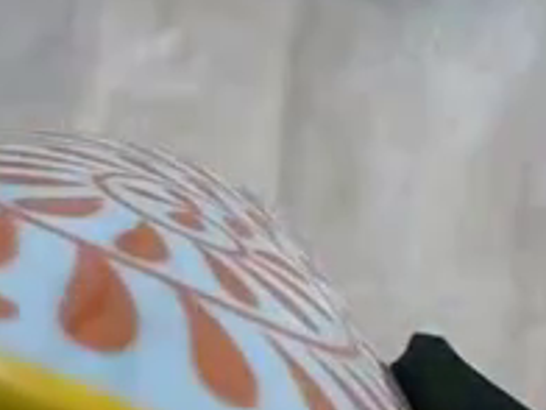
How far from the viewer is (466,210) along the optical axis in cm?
24.9

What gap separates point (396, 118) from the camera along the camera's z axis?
254 millimetres

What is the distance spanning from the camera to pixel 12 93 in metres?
0.225

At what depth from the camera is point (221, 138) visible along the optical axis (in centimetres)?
23.5

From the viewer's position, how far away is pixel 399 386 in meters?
0.091

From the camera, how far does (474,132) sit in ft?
0.850

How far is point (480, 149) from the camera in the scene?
257 mm

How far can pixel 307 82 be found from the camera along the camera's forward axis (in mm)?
250
